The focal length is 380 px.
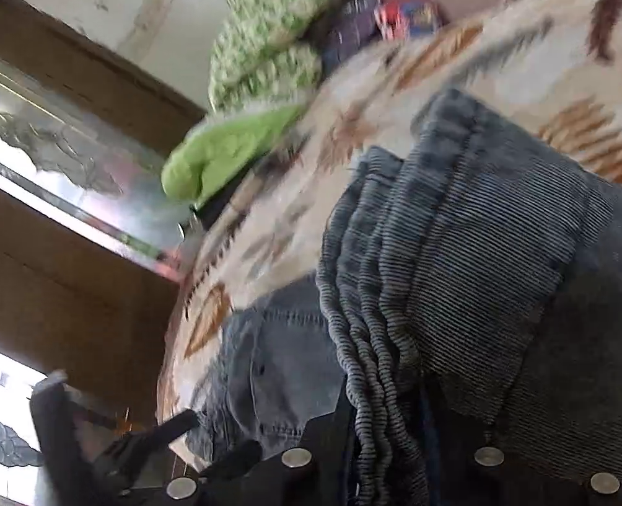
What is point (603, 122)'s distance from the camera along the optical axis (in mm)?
222

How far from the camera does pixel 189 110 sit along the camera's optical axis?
1250 millimetres

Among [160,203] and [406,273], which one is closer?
[406,273]

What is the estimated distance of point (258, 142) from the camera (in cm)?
70.4

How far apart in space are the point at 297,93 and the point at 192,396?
0.544m

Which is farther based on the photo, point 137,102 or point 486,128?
point 137,102

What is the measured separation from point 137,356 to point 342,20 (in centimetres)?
101.9

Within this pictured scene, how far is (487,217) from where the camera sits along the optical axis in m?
0.119

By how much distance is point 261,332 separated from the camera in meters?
0.339

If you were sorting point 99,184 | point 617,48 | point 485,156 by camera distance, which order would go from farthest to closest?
point 99,184
point 617,48
point 485,156

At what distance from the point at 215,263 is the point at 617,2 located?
73.9 centimetres

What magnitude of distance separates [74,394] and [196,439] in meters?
0.787

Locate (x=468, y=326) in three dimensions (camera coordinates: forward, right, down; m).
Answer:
(0.114, 0.051, 0.024)

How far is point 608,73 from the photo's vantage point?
232mm

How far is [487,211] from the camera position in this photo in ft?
0.392

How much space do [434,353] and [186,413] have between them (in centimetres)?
25.5

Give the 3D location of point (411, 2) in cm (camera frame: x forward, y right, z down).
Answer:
(52.3, 14.2, -42.3)

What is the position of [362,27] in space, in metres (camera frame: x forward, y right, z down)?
(0.632, 0.076, -0.431)

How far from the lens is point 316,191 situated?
523mm

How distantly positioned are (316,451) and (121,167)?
4.066 feet

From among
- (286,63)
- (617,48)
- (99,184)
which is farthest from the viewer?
(99,184)

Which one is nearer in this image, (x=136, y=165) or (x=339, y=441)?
(x=339, y=441)

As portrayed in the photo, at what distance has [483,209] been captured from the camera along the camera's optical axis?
12.0cm
